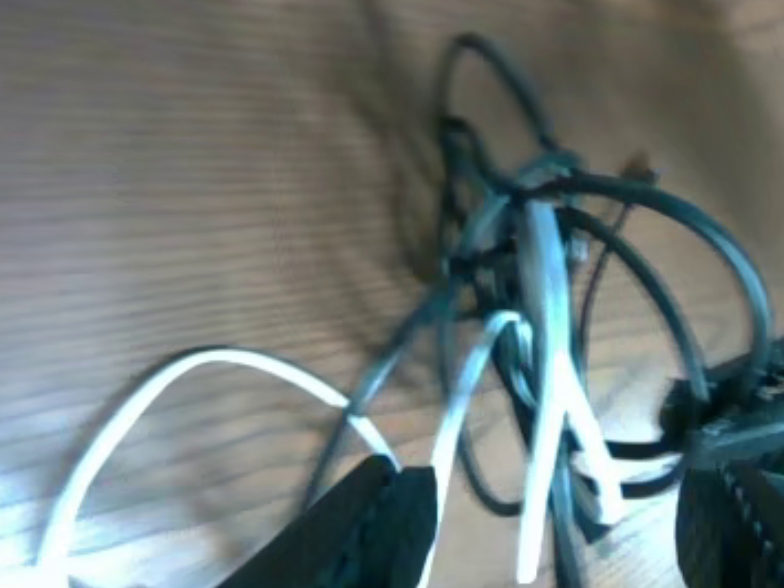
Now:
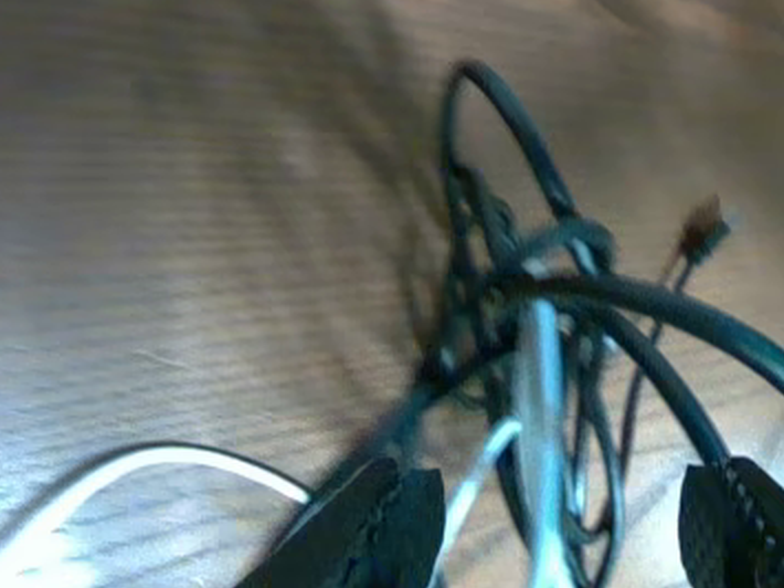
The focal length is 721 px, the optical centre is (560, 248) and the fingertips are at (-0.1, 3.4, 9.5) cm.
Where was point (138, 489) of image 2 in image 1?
[202, 382]
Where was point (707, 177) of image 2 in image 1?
[639, 136]
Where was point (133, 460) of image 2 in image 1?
[197, 359]
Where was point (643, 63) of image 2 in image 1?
[583, 36]
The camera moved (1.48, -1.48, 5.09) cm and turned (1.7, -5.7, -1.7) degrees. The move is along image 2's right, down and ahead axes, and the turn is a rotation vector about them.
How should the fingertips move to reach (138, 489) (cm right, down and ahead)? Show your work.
Same point in image 1: (202, 382)
Lens distortion: small
Without the rotation = (202, 382) rotated by (-1.7, 5.7, 1.7) degrees = (282, 389)
Parallax in x = 282 - 138 = 144 px
Pixels from centre = 282 - 560 = -278 px
Depth = (focal length · move right - pixels from centre · move ahead) / parallax = (721 · 1.48 - (-278) · 5.09) / 144 = (1067.08 - (-1415.02)) / 144 = 2482.1 / 144 = 17.2 cm
Right of the camera ≈ -10.2 cm
Down from the camera ≈ 5.9 cm
Offset = (right, down, depth) - fingertips = (-10.2, 5.9, 17.2) - (-0.1, 3.4, 9.5) = (-10.1, 2.5, 7.7) cm
Between the fingers? no
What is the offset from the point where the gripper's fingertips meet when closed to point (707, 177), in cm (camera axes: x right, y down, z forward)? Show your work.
Same point in image 1: (639, 136)
Lens distortion: small, but the parallax is too slight for a reliable depth
Estimated depth ≈ 33.3 cm
Right of the camera = (x - centre x) · depth / focal length = (707 - 560) · 33.3 / 721 = 6.8 cm
Down from the camera = (y - centre y) · depth / focal length = (177 - 248) · 33.3 / 721 = -3.3 cm
Offset = (right, down, depth) - fingertips = (6.8, -3.3, 33.3) - (-0.1, 3.4, 9.5) = (6.9, -6.7, 23.8) cm
Between the fingers? no
